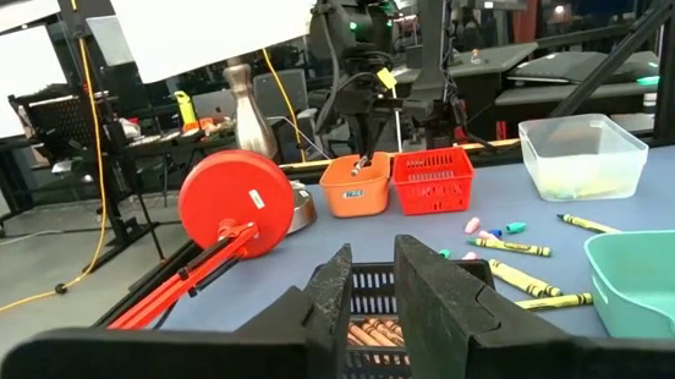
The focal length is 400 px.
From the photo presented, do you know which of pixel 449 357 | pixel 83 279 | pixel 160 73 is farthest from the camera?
pixel 83 279

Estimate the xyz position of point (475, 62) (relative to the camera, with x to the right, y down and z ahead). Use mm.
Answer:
(378, -348, 1094)

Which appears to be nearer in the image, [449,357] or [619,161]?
[449,357]

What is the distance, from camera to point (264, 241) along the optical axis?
0.52 meters

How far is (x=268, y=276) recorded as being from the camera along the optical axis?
483mm

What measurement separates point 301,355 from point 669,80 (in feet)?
2.62

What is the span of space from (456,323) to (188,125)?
2.34 meters

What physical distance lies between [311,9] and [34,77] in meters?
3.26

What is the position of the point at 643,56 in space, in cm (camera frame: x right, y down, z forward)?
(67.5, -29.3, 87.8)

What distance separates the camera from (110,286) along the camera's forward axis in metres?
2.23

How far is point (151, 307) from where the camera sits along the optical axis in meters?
0.36

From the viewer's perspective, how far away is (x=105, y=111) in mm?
2075

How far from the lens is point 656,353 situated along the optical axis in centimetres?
3.4

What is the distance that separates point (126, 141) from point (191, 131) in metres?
0.38

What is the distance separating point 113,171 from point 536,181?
278.1 cm

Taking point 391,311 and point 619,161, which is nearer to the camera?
point 391,311

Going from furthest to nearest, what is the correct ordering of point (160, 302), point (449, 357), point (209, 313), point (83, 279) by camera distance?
point (83, 279) → point (209, 313) → point (160, 302) → point (449, 357)

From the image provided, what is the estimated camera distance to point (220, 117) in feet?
7.46

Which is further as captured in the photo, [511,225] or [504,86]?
[504,86]

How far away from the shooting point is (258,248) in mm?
520

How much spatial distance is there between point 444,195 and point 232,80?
0.34 metres

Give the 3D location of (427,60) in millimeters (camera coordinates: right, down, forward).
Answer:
(151, -218, 671)

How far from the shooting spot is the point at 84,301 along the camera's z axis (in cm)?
211.8
